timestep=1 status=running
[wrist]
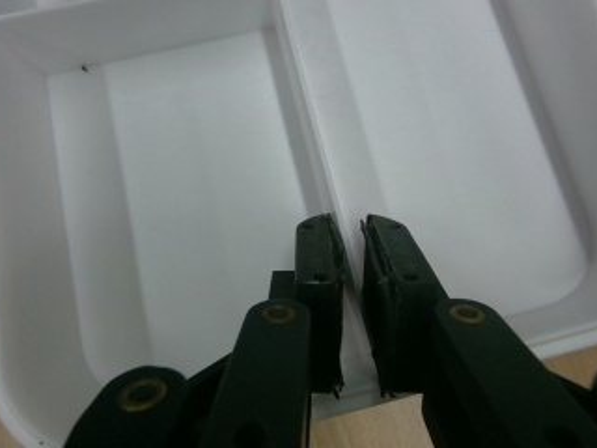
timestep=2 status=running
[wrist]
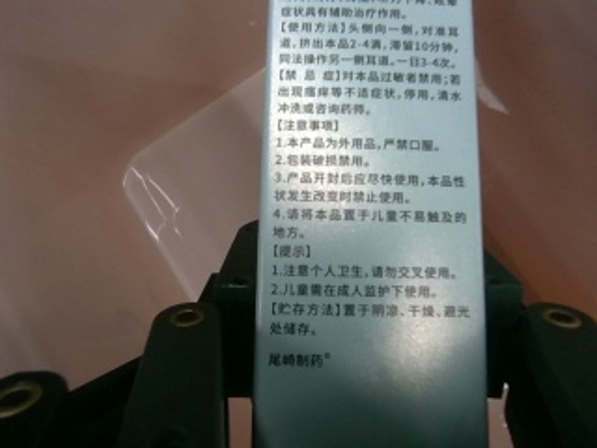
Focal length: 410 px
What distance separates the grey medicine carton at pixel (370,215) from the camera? roughly 7.2 cm
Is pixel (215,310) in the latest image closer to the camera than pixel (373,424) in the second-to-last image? yep
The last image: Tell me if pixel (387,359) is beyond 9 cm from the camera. nope
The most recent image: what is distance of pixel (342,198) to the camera roughly 7.3 cm
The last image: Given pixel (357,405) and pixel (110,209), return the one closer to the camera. pixel (357,405)
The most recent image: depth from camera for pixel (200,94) roughly 20.8 cm
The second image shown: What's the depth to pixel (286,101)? roughly 7.6 cm
